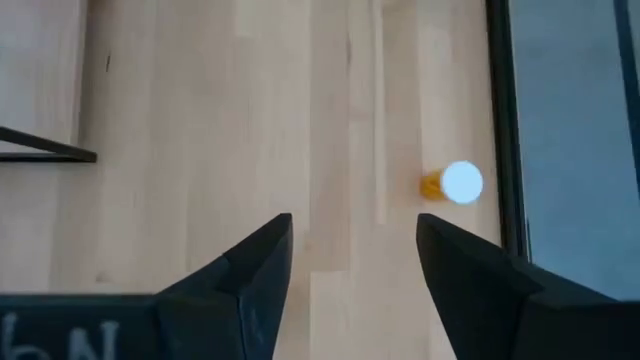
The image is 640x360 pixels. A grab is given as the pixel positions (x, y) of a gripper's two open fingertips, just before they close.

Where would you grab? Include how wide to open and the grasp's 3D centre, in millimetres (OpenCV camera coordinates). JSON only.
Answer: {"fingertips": [[442, 158], [453, 212]], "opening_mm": 64, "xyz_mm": [147, 10, 367]}

